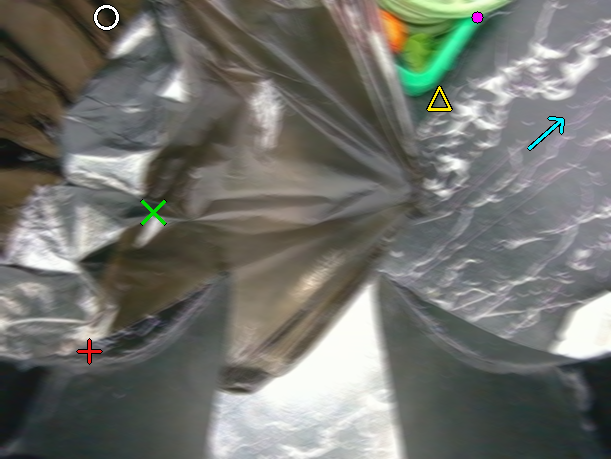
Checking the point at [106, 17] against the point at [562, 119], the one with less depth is the point at [106, 17].
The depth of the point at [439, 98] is 14.4 inches.
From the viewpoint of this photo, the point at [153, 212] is 4.6 inches away.
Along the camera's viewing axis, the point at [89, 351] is 2.9 inches out.
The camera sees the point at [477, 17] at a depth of 11.8 inches.
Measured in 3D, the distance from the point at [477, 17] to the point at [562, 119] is 4.9 inches.
